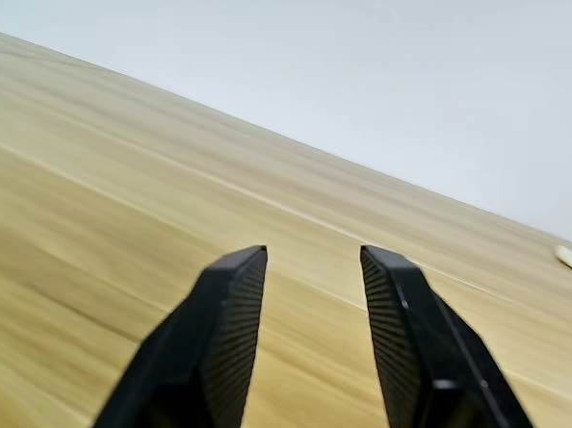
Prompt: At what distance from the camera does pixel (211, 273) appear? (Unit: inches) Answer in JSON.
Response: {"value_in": 2.8}

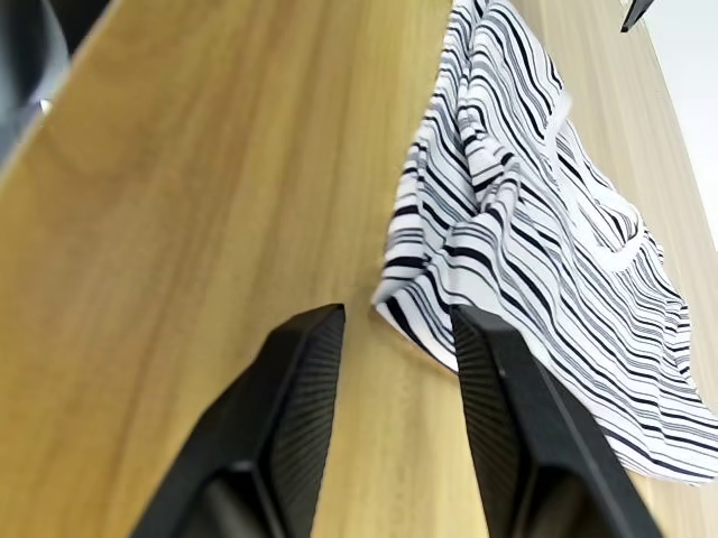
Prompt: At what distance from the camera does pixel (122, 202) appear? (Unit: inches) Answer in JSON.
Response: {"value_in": 4.3}

